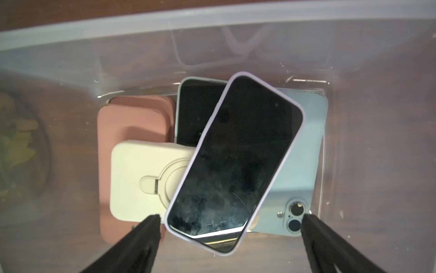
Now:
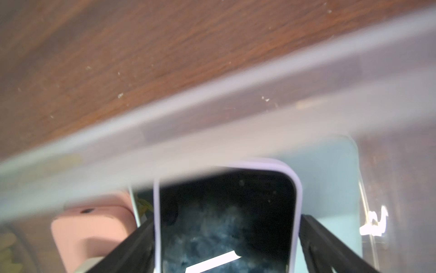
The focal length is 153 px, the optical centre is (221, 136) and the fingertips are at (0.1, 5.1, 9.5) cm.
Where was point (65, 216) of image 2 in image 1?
[115, 104]
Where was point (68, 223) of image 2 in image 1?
[116, 111]
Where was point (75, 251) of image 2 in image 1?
[114, 136]
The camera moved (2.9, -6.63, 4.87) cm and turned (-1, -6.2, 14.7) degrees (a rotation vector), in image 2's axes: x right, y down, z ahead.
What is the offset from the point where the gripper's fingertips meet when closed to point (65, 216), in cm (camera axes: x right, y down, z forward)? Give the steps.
In image 1: (115, 104)
Lens distortion: small, but non-square pixels can throw off triangulation
Depth ~ 12.5 cm
Right of the camera ~ -12.8 cm
Down from the camera ~ 6.1 cm
Offset = (right, down, depth) - fingertips = (-12.8, 6.1, 12.5) - (0.1, 5.1, 9.5) = (-12.9, 1.0, 3.0) cm
Is that point where the fingertips would close? no
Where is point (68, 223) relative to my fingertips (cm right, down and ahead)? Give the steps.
In image 1: (116, 111)
Lens distortion: small, but non-square pixels can throw off triangulation
Depth ~ 12.4 cm
Right of the camera ~ -12.4 cm
Down from the camera ~ 6.5 cm
Offset = (right, down, depth) - fingertips = (-12.4, 6.5, 12.4) - (0.1, 5.1, 9.5) = (-12.5, 1.4, 2.9) cm
Is that point where the fingertips would close? no
